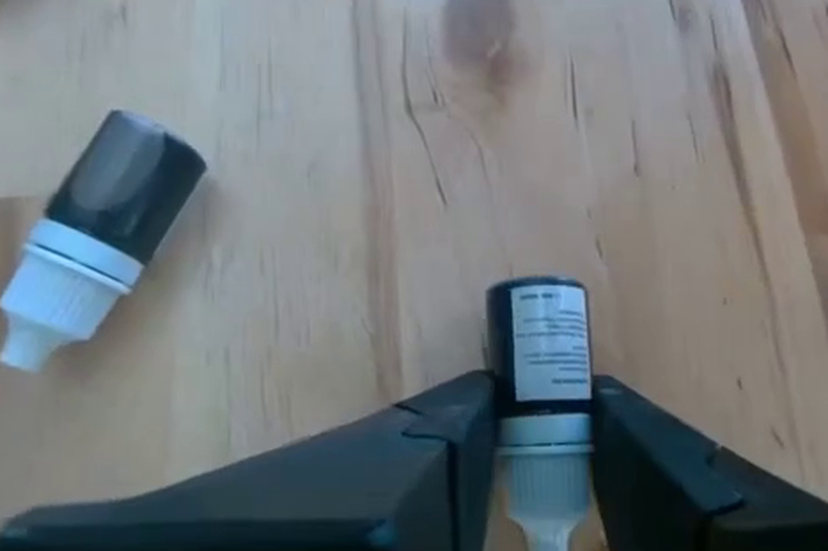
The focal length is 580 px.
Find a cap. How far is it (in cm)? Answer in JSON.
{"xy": [545, 440], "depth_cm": 9.4}
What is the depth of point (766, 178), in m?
0.123
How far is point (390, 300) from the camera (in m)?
0.111
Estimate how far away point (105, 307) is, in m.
0.101
